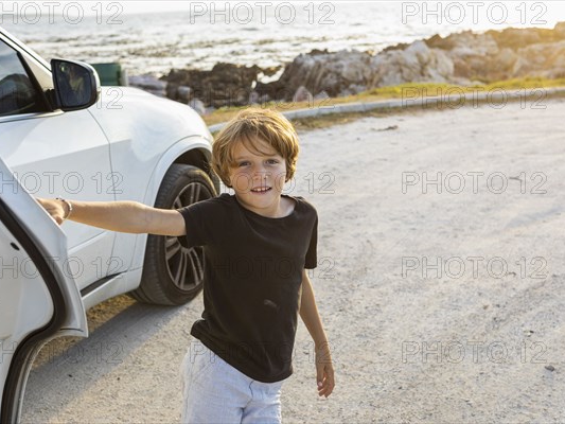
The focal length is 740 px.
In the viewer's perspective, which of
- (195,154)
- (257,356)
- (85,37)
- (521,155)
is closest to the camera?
(257,356)

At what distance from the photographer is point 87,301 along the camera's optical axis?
3587 millimetres

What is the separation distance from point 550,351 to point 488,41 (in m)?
31.6

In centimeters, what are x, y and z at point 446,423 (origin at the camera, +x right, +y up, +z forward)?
(75, -97, 338)

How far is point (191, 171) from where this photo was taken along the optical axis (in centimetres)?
438

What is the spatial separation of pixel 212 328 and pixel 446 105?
409 inches

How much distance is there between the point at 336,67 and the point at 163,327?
69.1 feet

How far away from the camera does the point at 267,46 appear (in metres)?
48.2

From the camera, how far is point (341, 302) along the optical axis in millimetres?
4702

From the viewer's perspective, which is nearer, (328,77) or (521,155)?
(521,155)

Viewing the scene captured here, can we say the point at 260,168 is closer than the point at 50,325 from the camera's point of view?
No

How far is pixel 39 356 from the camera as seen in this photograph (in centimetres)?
397

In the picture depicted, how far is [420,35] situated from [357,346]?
183ft

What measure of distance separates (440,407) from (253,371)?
61.2 inches

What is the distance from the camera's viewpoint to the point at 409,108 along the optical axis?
11.7 metres

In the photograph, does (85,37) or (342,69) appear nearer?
(342,69)

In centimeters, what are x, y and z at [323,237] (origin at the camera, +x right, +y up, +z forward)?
(33, -21, 586)

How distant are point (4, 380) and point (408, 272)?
3714 mm

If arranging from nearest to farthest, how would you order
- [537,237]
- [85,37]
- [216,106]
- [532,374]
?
[532,374] → [537,237] → [216,106] → [85,37]

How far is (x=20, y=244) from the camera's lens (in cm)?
165

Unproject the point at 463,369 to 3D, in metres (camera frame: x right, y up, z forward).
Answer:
(0.94, -0.82, 3.85)

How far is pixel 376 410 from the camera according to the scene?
349cm

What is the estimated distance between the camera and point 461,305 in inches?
181
